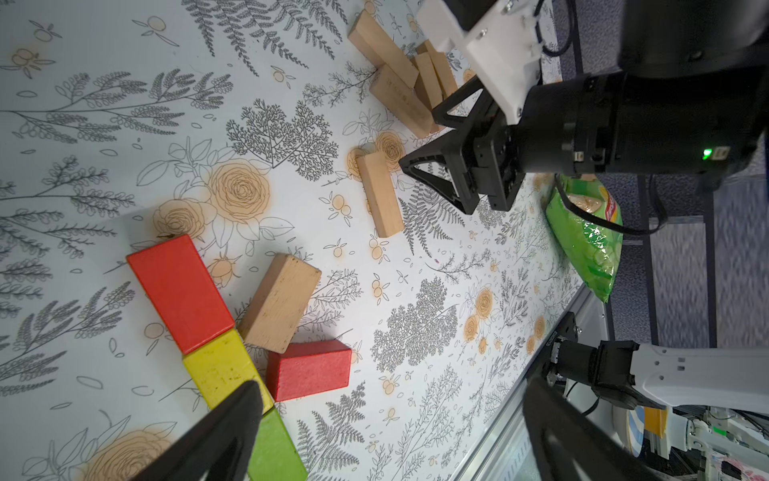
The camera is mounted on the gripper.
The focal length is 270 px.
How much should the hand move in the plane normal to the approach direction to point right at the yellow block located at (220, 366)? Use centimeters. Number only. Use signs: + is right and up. -10, -5
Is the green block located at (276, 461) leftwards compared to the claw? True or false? True
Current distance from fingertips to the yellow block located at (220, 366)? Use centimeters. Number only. 12
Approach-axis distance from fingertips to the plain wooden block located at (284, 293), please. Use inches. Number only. 3
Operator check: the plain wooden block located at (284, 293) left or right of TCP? left
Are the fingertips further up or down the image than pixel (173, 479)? Up
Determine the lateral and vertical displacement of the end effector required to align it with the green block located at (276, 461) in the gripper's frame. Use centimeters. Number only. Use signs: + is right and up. -8, -12
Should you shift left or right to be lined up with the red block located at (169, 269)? left
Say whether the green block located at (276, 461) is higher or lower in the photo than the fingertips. Lower
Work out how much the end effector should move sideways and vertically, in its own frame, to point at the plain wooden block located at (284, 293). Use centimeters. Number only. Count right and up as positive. -7, -3
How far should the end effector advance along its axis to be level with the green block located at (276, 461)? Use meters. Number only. 0.04
